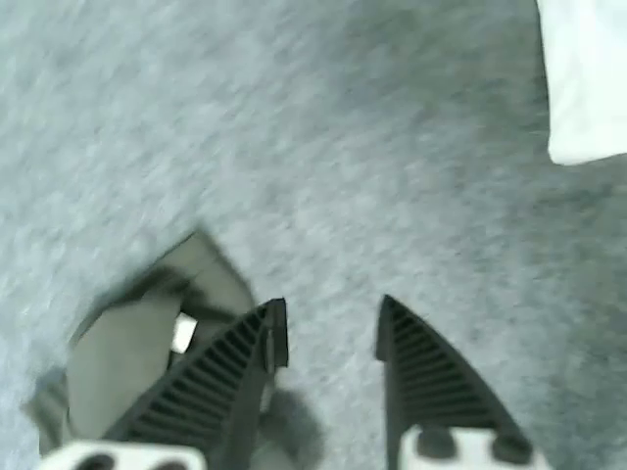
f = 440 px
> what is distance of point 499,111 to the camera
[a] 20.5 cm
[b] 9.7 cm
a
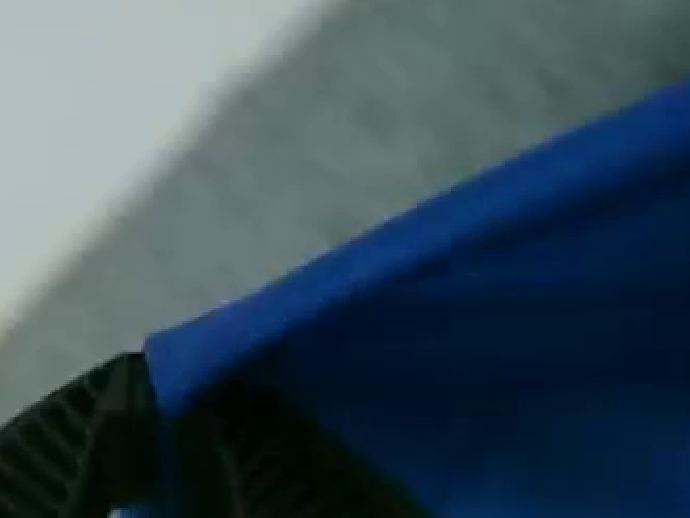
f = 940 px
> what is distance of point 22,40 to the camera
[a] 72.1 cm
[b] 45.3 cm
b
